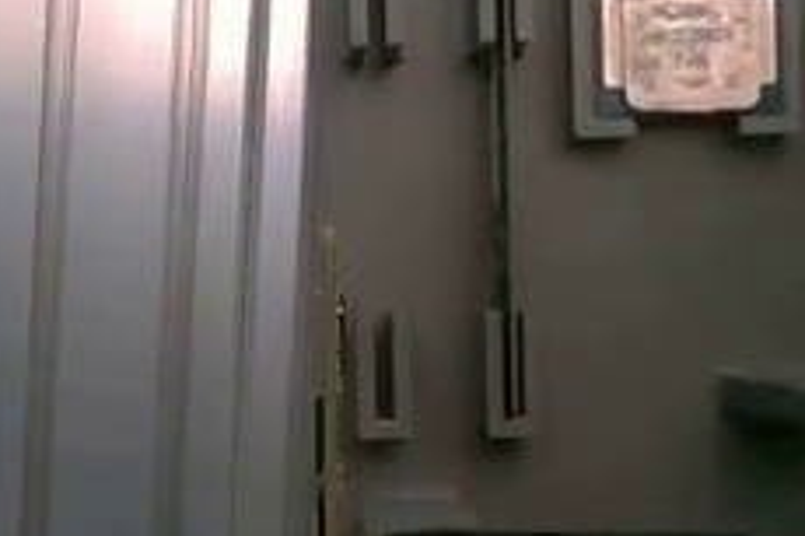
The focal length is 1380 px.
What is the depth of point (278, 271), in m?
0.416
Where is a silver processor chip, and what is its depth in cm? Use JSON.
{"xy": [691, 47], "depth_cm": 39.3}
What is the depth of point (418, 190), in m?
0.407
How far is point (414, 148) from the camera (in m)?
0.407
